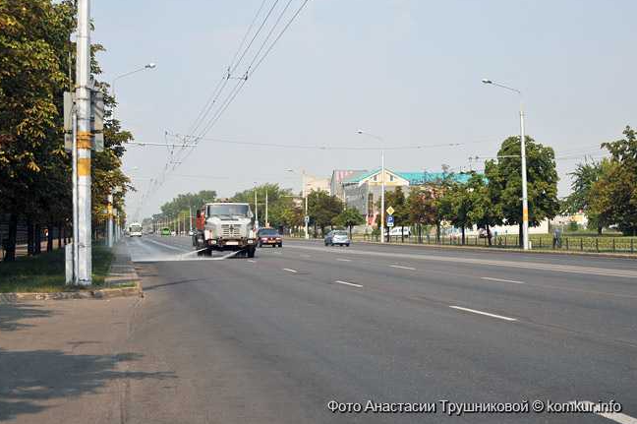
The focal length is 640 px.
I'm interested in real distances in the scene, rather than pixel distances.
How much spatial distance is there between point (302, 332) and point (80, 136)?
8.19 metres

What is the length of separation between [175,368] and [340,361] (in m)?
1.81

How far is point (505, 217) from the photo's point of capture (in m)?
50.6

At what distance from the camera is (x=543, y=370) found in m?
6.51

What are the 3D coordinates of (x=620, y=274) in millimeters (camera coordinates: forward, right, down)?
(19857, 9355, 1946)

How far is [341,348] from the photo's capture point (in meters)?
7.85

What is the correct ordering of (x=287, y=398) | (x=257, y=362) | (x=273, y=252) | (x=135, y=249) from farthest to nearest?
(x=135, y=249) > (x=273, y=252) > (x=257, y=362) > (x=287, y=398)

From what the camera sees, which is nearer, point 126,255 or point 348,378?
point 348,378

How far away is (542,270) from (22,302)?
16.4 metres

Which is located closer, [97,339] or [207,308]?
[97,339]

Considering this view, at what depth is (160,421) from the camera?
5045mm

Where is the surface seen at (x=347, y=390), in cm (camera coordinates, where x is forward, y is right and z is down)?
(585, 26, 162)

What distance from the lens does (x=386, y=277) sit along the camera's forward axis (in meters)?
18.8

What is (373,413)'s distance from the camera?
5167mm

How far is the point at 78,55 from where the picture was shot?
14.6m

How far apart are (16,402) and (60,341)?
3242 millimetres

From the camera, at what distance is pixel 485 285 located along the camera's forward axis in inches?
628

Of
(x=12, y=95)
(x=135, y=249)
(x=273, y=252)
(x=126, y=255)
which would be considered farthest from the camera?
(x=135, y=249)

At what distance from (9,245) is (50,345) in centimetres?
2181

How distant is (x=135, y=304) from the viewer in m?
13.1

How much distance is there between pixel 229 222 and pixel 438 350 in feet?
83.0

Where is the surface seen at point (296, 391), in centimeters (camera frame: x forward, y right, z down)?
(589, -20, 164)

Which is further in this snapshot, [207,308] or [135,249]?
[135,249]
